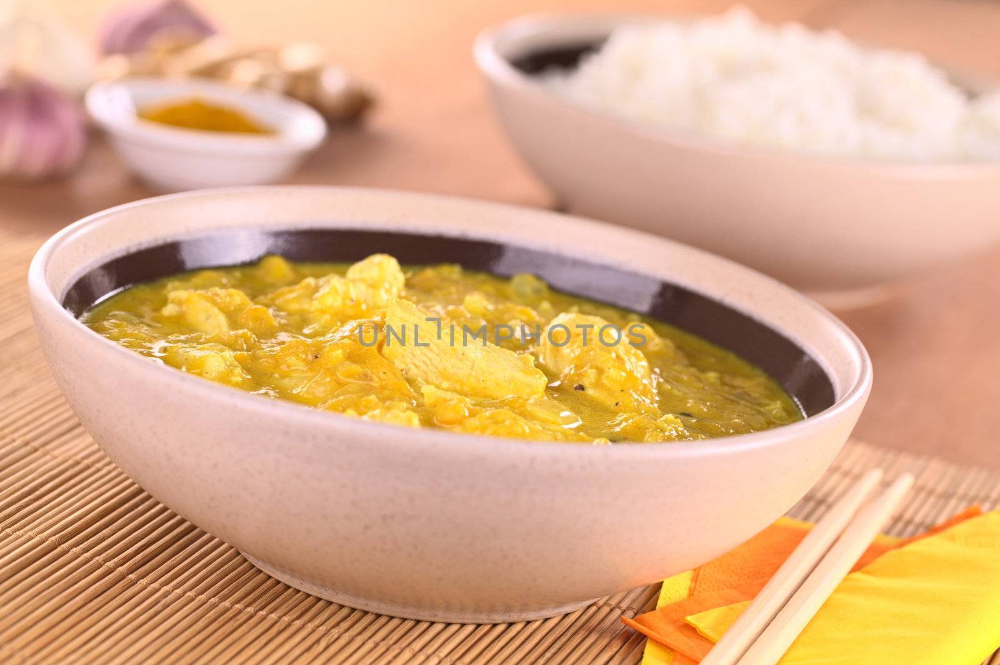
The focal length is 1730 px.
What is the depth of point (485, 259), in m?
0.453
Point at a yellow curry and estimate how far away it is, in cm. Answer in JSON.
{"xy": [443, 349], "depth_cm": 37.0}
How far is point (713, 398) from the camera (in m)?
0.399
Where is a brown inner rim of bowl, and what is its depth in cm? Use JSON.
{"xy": [476, 258], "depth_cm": 45.3}
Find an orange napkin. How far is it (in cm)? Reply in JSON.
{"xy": [739, 584], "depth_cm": 39.0}
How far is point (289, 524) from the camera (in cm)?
33.2
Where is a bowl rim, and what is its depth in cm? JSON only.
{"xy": [448, 436], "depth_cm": 31.2}
